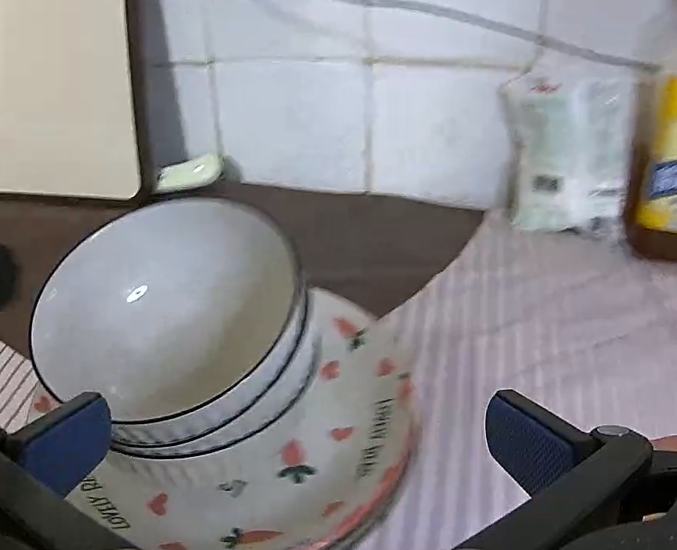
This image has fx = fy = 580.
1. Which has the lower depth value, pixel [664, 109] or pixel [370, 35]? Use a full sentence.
Of pixel [664, 109] and pixel [370, 35], the shallower in depth is pixel [664, 109].
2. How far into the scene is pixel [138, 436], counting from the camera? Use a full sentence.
The camera is separated from pixel [138, 436] by 20 centimeters.
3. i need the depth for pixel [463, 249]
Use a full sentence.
From the lens, pixel [463, 249] is about 47 centimeters away.
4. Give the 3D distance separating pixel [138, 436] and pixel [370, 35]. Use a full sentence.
The direct distance between pixel [138, 436] and pixel [370, 35] works out to 40 centimeters.
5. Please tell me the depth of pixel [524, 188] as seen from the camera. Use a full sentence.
Measured from the camera, pixel [524, 188] is 47 centimeters away.
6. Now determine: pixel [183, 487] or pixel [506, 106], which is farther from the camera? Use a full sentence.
Depth comparison of pixel [183, 487] and pixel [506, 106]: the farther is pixel [506, 106].
